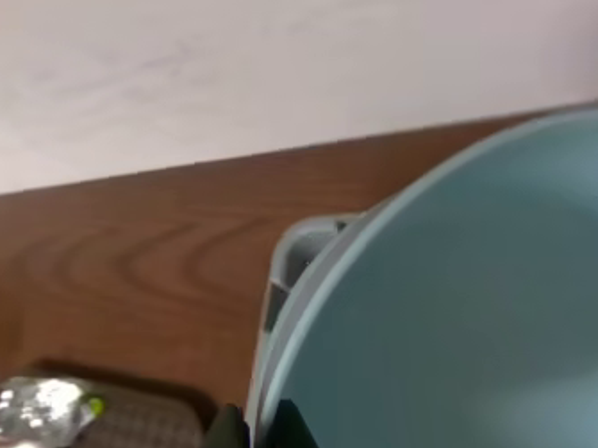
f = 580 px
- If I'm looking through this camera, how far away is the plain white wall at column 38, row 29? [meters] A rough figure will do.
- 0.40 m
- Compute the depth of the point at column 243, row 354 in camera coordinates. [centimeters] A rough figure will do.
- 46 cm
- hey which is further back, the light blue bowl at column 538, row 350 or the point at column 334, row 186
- the point at column 334, row 186
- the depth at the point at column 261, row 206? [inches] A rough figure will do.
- 20 in
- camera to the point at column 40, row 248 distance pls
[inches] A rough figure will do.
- 26 in
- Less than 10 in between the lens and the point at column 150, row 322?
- nope
